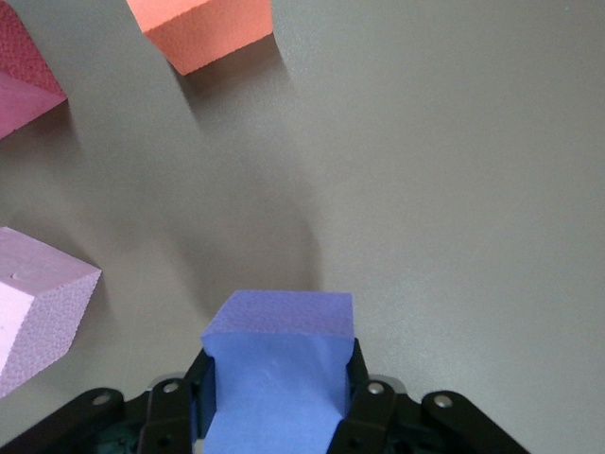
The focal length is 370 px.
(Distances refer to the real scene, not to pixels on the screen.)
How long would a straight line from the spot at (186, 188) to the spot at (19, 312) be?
0.103 m.

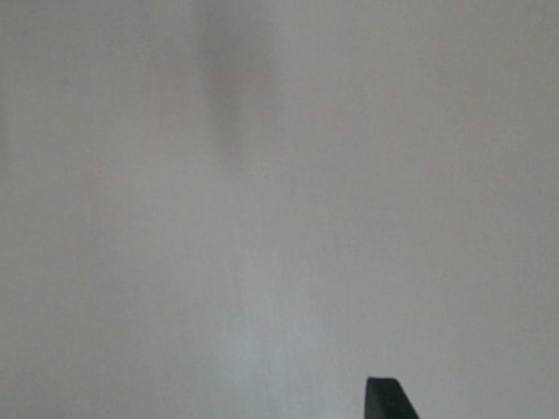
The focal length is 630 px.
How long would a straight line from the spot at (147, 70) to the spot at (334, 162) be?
0.088 m.

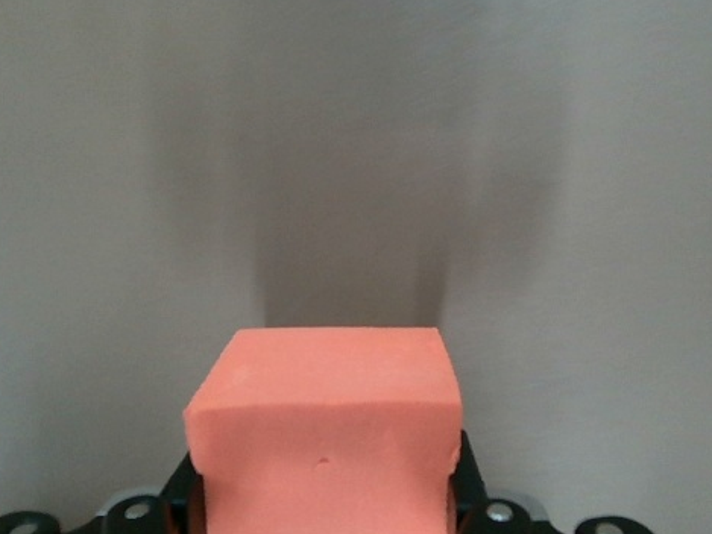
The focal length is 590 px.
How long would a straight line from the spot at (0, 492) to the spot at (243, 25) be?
0.220 m.

